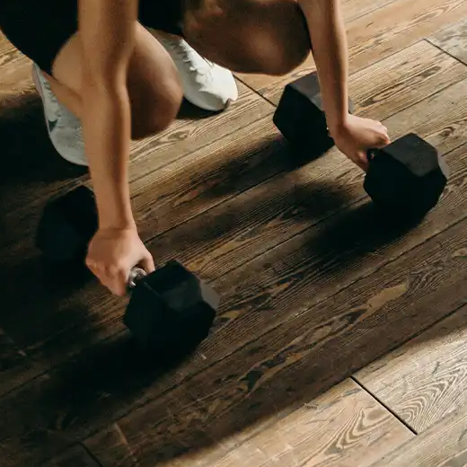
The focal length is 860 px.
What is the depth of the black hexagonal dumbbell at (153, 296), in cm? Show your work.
Edges: (43, 207), (203, 338)
Physical size ~ 31.9 cm
Apparent size = sqrt((203 - 43)**2 + (338 - 207)**2) = 207 px
Depth = focal length * physical size / apparent size = 860 * 31.9 / 207 = 132.5 cm
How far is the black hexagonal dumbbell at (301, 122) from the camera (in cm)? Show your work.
Edges: (281, 94), (439, 199)
Physical size ~ 34.0 cm
Apparent size = sqrt((439 - 281)**2 + (199 - 94)**2) = 190 px
Depth = focal length * physical size / apparent size = 860 * 34.0 / 190 = 153.9 cm
